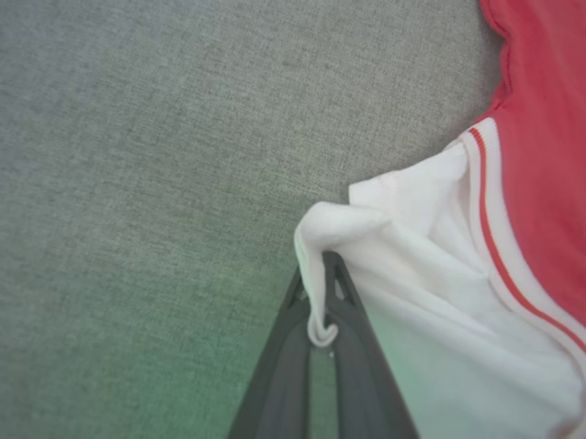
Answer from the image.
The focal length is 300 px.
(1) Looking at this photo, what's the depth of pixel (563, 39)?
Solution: Approx. 5.3 inches.
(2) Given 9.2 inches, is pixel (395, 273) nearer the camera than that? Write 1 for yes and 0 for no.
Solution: 1
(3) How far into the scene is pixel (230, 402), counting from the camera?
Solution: Approx. 4.1 inches.
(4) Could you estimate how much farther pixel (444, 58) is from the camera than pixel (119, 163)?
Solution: Approx. 0.8 inches.
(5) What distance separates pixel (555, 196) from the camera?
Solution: Approx. 4.5 inches.
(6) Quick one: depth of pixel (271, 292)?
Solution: Approx. 4.3 inches.
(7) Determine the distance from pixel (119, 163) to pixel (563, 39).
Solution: Approx. 8.3 inches.
